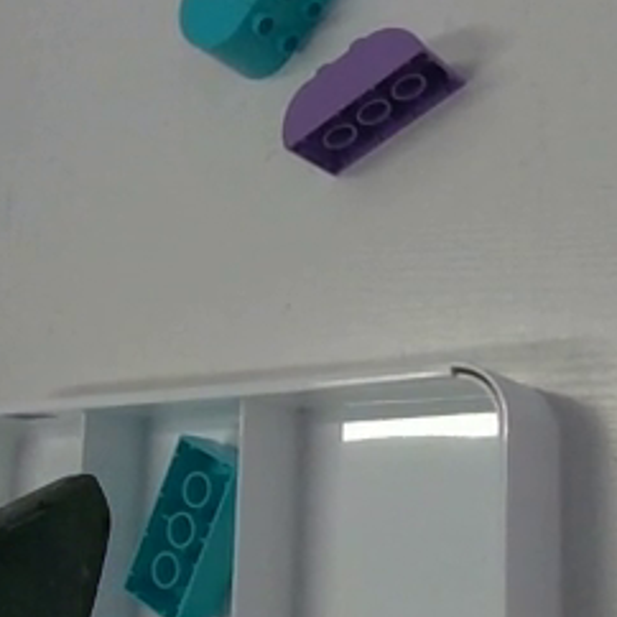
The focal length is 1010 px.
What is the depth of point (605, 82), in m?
0.340
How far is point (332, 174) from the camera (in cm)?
38.8
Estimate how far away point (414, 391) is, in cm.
33.3
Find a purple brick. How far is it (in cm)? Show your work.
Position in the image: (388, 80)
Endpoints: (289, 150), (428, 51)
Size in pixels = √((428 - 289)² + (150 - 51)²) = 171 px
Physical size ≈ 6.1 cm
Distance from the camera = focal length × physical size / size in pixels = 1010 × 6.1 / 171 = 36.0 cm
